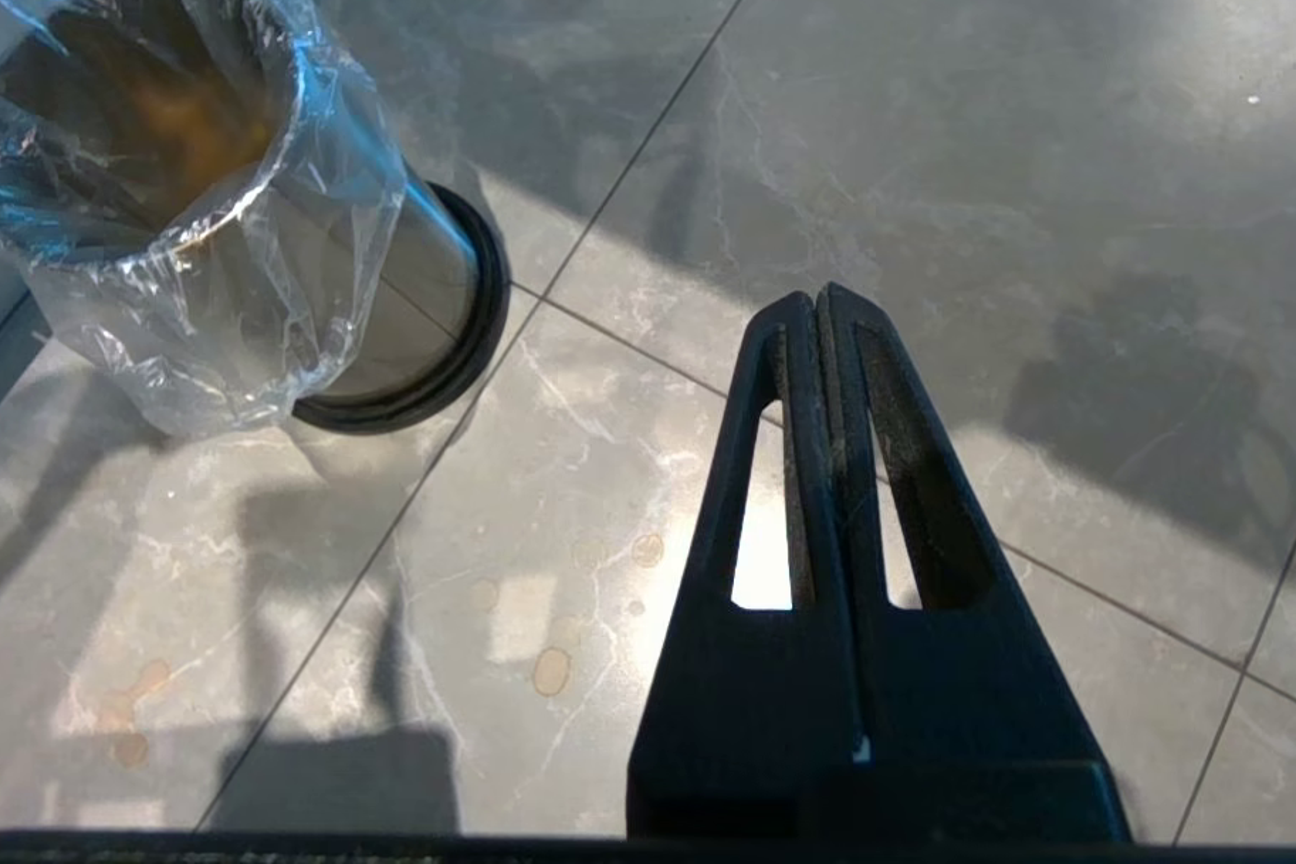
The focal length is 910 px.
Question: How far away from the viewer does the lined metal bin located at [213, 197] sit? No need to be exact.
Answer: 49 centimeters

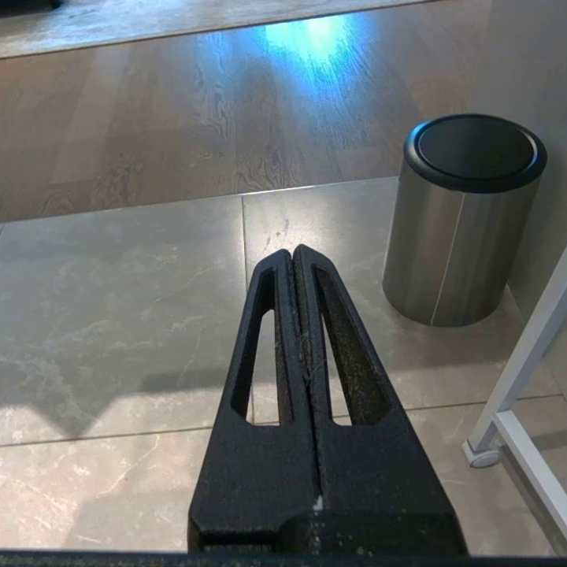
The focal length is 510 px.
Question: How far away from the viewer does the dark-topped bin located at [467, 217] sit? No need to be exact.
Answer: 75 centimeters

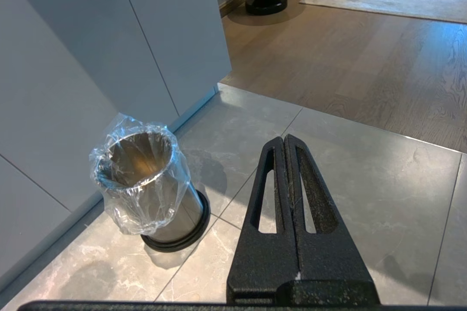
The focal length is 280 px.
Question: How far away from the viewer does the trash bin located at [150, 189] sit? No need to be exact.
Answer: 63 centimeters

